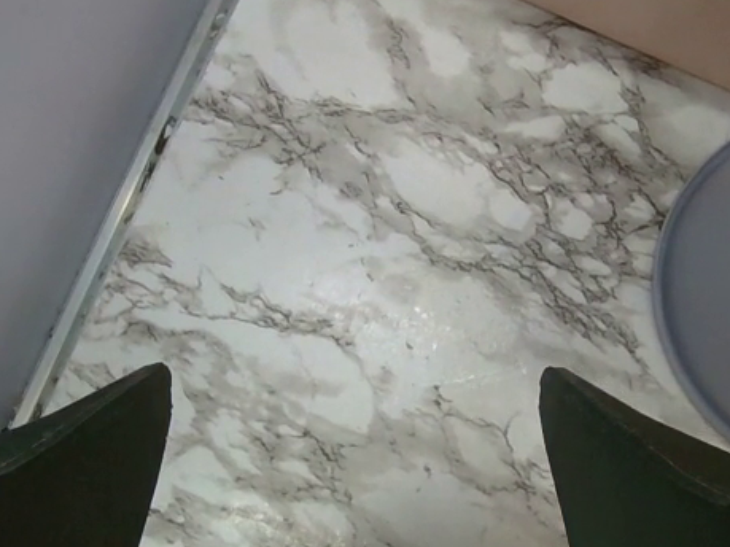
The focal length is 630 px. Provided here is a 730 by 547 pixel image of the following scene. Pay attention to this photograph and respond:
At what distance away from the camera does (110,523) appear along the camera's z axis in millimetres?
114

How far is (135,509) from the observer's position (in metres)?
0.126

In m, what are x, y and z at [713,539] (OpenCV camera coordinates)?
(0.041, 0.031, 0.069)

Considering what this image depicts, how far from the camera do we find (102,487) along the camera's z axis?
0.365 ft

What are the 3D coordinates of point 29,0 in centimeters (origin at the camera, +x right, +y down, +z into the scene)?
(-19.0, -15.4, 36.1)

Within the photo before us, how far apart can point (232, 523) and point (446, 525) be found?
5.57 inches

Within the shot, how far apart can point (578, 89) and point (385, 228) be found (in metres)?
0.168

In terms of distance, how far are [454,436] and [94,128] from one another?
329 mm

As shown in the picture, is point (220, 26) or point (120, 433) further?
point (220, 26)

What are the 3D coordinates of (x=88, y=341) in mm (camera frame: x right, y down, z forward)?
(-196, 48, 445)

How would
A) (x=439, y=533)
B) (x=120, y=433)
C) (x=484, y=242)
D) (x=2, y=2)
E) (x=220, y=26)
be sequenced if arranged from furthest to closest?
1. (x=220, y=26)
2. (x=484, y=242)
3. (x=439, y=533)
4. (x=2, y=2)
5. (x=120, y=433)

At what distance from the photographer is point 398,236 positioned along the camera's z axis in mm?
435

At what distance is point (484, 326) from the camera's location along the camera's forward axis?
41.7 centimetres

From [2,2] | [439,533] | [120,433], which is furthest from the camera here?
[439,533]

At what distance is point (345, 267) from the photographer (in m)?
0.435

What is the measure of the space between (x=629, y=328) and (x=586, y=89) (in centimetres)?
17.0

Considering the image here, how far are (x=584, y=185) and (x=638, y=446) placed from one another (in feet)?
1.196

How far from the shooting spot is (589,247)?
16.51 inches

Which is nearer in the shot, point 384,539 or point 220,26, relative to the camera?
point 384,539

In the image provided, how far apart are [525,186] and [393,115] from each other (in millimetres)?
107

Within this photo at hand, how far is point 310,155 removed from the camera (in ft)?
1.487

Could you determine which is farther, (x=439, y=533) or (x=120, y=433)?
(x=439, y=533)

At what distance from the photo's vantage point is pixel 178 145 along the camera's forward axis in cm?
46.9
